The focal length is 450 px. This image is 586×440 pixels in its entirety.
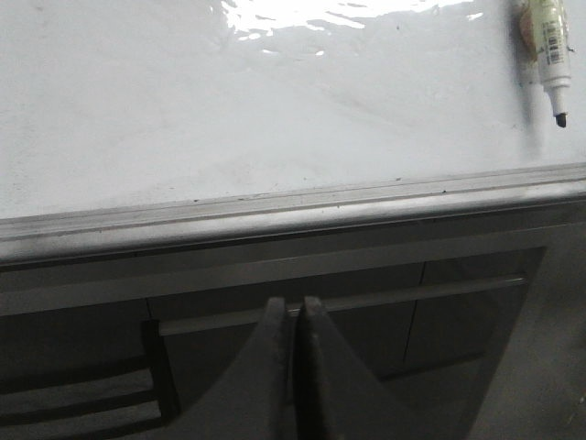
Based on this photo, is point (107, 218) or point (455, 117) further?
point (455, 117)

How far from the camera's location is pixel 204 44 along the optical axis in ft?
0.75

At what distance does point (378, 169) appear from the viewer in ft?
0.78

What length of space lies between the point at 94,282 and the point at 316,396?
161mm

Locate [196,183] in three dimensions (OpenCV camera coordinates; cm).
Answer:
(-4.8, -0.9, 22.2)

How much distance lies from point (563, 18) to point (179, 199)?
0.755 ft

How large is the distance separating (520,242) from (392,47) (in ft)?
0.44

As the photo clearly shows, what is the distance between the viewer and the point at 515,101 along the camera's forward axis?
0.828 ft

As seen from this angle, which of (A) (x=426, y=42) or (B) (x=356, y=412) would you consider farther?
(A) (x=426, y=42)

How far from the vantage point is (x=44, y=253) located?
0.20 metres

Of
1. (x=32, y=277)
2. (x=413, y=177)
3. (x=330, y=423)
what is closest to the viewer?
(x=330, y=423)

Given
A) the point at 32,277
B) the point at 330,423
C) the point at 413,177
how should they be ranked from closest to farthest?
the point at 330,423 → the point at 32,277 → the point at 413,177

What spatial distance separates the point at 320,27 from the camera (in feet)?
0.78

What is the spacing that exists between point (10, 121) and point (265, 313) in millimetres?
177

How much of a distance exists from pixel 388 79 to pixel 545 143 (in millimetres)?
96

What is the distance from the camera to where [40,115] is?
0.21 meters

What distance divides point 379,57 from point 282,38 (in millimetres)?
53

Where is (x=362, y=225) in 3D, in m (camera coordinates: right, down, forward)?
(0.035, 0.012, 0.229)

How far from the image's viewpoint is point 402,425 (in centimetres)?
6.4

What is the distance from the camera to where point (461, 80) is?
9.77 inches

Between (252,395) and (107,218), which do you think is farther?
(107,218)

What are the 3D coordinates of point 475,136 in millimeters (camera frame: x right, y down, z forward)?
(99, -36, 247)

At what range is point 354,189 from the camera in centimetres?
23.3
